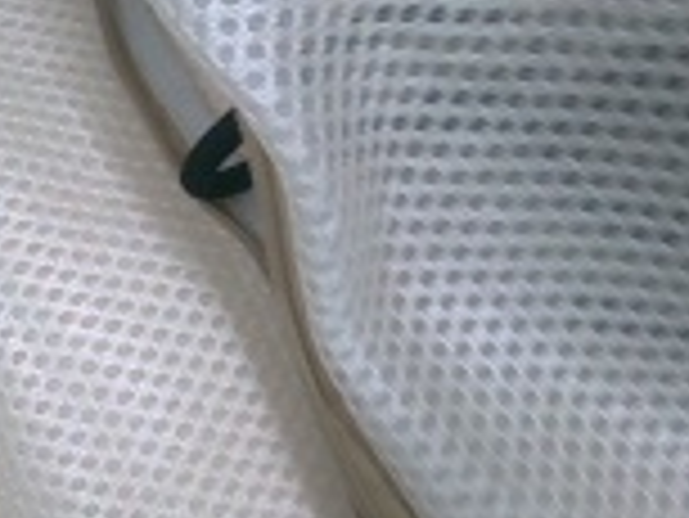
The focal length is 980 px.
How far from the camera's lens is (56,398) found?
0.178 meters

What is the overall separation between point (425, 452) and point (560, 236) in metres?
0.040

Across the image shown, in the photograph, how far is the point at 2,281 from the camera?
0.603 ft

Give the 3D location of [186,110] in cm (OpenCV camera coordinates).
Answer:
(-3.1, -2.9, 19.2)

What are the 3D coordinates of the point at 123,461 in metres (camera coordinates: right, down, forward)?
(-0.040, 0.037, 0.175)

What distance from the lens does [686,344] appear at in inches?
5.95

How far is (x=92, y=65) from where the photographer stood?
19.5cm

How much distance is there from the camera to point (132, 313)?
7.14 inches

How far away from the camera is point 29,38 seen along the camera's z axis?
197 mm

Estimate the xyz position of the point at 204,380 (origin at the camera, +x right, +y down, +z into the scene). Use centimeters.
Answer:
(-2.6, 2.2, 17.8)

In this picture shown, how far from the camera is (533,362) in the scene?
0.529 feet

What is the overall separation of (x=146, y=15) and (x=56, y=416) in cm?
8.1

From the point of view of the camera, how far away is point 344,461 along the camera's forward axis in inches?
6.62

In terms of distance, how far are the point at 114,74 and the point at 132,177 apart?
2.3 cm

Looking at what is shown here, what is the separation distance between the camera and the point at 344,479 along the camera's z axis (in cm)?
17.0
